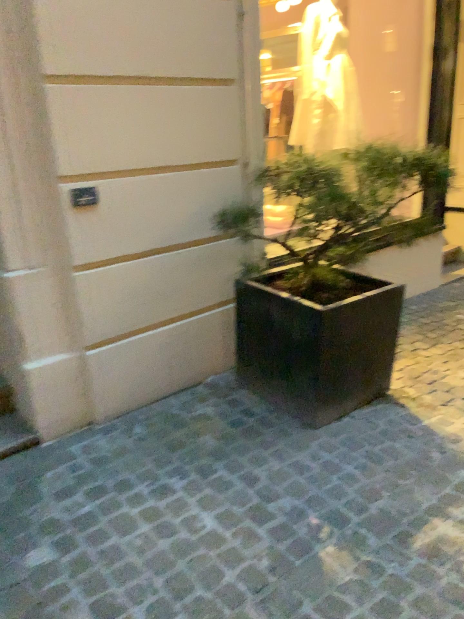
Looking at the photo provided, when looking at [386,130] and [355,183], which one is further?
[386,130]

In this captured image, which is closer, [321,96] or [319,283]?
[319,283]

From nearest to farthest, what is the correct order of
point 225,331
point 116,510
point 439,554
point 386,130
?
point 439,554
point 116,510
point 225,331
point 386,130

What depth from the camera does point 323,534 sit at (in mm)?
1781

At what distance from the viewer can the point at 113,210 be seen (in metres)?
2.30

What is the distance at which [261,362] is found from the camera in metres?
2.60

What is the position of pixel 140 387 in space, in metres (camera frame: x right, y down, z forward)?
(-0.46, 0.42, 2.58)

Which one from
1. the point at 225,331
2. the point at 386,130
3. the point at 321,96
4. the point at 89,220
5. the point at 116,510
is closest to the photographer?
the point at 116,510

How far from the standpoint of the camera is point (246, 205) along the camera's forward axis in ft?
9.25

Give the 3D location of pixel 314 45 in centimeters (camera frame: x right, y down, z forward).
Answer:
(59, -183, 368)

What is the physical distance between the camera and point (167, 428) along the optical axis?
2430 millimetres

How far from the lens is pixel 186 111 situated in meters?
2.44

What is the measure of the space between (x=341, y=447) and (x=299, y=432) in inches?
7.9

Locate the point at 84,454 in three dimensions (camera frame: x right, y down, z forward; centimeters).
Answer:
(-63, 66, 223)

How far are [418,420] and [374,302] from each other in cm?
61

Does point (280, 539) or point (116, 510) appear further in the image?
point (116, 510)

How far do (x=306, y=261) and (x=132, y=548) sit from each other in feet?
4.62

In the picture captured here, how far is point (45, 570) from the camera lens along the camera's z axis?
164 centimetres

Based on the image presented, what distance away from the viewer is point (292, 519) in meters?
1.85

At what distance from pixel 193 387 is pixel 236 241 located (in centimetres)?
82

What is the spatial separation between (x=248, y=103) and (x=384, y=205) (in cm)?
97

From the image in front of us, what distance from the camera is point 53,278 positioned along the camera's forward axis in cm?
223

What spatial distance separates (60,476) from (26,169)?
4.08 ft
